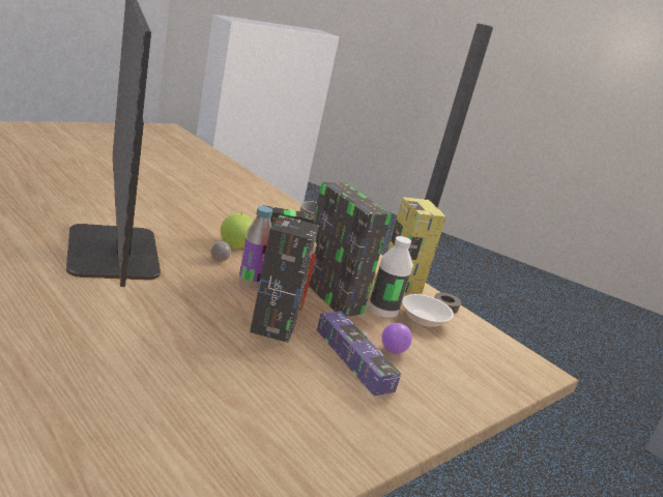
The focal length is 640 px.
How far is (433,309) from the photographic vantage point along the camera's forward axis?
133.6 centimetres

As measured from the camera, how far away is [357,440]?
927mm

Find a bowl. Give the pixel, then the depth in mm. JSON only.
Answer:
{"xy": [427, 310], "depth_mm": 1337}

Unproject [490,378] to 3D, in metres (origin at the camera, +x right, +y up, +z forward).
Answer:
(0.289, -0.236, 1.161)

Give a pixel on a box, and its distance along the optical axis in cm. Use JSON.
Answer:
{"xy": [283, 278], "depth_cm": 107.3}

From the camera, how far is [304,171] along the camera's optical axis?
8.998 ft

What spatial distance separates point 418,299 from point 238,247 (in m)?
0.407

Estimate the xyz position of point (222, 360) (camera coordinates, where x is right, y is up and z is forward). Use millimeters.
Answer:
(-177, -182, 1029)

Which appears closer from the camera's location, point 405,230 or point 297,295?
point 297,295

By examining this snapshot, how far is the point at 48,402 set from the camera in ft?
2.815

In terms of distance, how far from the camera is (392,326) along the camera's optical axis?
3.769 ft

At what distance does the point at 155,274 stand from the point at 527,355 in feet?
2.446

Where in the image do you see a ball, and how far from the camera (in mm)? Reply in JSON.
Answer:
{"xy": [221, 252], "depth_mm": 1319}

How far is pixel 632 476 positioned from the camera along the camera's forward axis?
7.527 ft

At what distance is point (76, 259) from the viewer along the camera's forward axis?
1.201 meters

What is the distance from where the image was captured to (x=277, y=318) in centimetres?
110.4

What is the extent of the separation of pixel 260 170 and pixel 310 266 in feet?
4.801

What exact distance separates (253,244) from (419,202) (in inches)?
15.30

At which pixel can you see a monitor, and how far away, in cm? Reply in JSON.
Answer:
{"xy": [101, 239], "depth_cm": 129.5}

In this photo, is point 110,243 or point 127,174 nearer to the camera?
point 127,174

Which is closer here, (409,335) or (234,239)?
(409,335)
